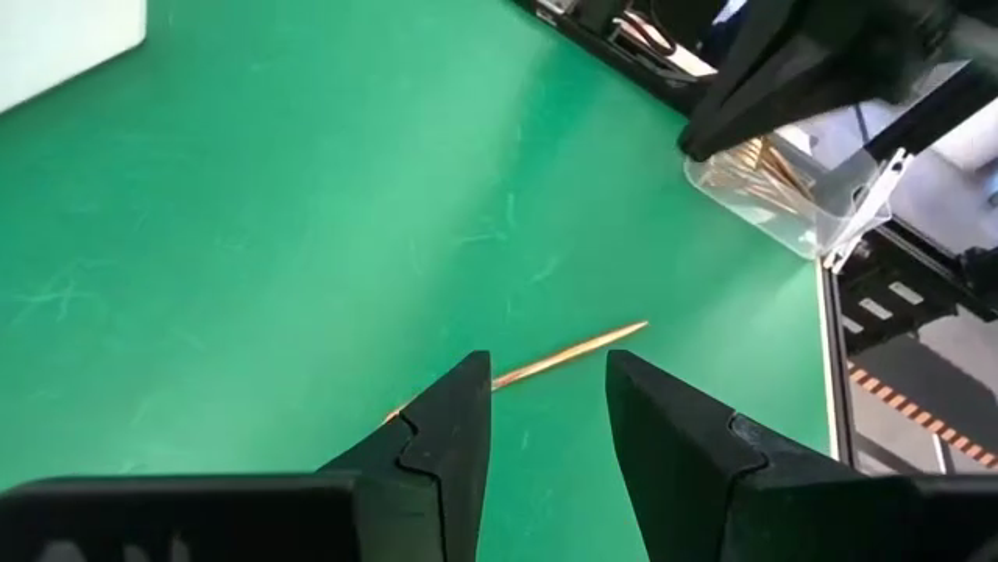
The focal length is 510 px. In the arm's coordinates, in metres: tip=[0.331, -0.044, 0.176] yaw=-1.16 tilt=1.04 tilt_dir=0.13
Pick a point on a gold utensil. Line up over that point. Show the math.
Gold utensil: pixel (569, 355)
Spot straight below the gripper: (365, 527)
Error right in the image ≈ 0.121 m
Error up in the image ≈ 0.118 m
Image right, in the arm's axes = (cos(yaw), sin(yaw)) = (cos(-1.16), sin(-1.16)) = (0.399, -0.917)
Image up, in the arm's axes = (-sin(yaw), cos(yaw)) = (0.917, 0.399)
Move = error right * image right + error up * image up = 0.121 * (0.399, -0.917) + 0.118 * (0.917, 0.399) = (0.156, -0.064) m
Target = tip + move = (0.331, -0.044) + (0.156, -0.064) = (0.487, -0.108) m
Length of the move = sqrt(0.156^2 + (-0.064)^2) = 0.169 m
Already lined up (within 0.02 m)? 0.169 >= 0.02, so no
